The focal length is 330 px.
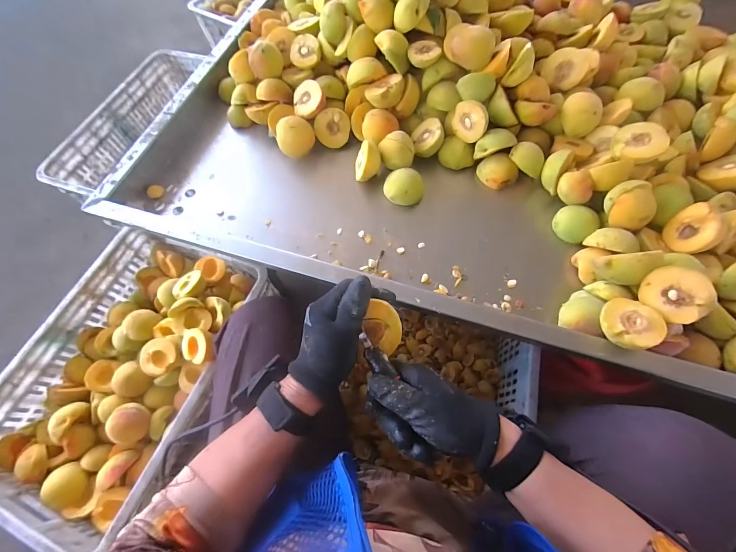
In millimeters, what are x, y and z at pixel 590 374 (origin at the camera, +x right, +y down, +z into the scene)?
(384, 170, 573)

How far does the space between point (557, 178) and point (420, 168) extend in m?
0.21

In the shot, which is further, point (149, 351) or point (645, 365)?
point (149, 351)

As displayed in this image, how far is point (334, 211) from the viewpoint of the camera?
55.2cm

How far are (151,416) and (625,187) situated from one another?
82.4 centimetres

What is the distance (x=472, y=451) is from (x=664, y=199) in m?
0.44

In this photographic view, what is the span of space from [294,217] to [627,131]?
51.6 centimetres

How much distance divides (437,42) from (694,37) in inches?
18.03

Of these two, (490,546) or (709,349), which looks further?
(709,349)

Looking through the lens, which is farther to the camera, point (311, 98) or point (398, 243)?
point (311, 98)

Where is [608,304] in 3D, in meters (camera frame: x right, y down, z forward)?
(0.281, 0.034, 0.386)

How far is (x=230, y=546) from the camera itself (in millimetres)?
274

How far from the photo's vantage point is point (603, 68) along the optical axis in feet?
1.87

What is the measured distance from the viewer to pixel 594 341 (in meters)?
0.39

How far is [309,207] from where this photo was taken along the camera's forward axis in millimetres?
563

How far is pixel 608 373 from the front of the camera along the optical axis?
536 mm

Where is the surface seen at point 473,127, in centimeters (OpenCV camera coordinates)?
(16.8, -23.6, 52.7)

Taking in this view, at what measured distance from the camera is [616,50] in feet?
1.90

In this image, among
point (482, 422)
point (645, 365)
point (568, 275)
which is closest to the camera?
point (482, 422)

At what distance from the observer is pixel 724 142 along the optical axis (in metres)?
0.48

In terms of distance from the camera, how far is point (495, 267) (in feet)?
1.59

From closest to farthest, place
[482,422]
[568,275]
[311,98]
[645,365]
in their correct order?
[482,422] < [645,365] < [568,275] < [311,98]

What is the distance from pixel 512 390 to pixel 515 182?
365 mm
